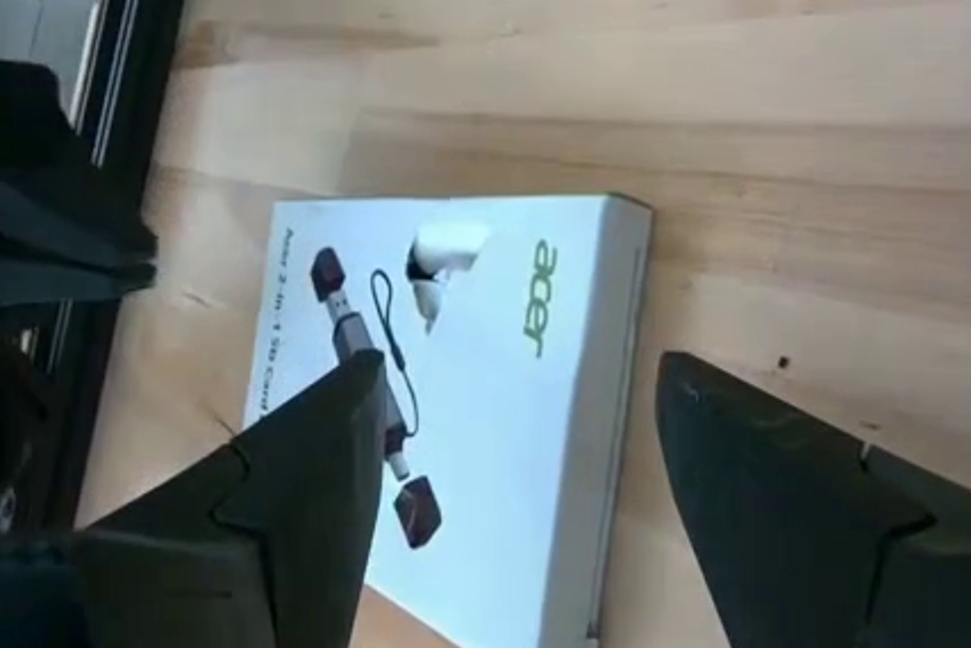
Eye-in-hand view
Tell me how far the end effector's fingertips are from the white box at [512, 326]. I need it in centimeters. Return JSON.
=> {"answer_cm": 3.1}
